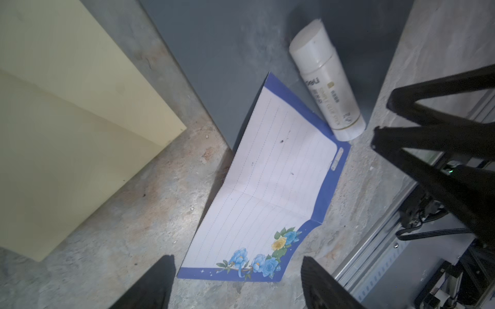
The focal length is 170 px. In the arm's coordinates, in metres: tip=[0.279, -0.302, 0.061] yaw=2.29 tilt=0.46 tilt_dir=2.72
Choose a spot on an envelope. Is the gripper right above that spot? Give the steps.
Envelope: at (67, 120)
Spot straight below the gripper: (211, 215)
Offset right in the picture: about -0.072 m
Offset up in the picture: about 0.071 m
Picture right, in the arm's axes = (cos(yaw), sin(yaw)) = (cos(2.29), sin(2.29)) = (-0.659, 0.752)
Picture up, in the arm's axes = (-sin(yaw), cos(yaw)) = (-0.752, -0.659)
Move = offset right * picture right + offset up * picture up = -0.072 * (-0.659, 0.752) + 0.071 * (-0.752, -0.659) = (-0.006, -0.101) m
Target = tip + move = (0.279, -0.302) + (-0.006, -0.101) = (0.273, -0.403) m
Distance to move = sqrt((-0.006)^2 + (-0.101)^2) = 0.101 m
Lined up (within 0.02 m)? 0.101 >= 0.02, so no
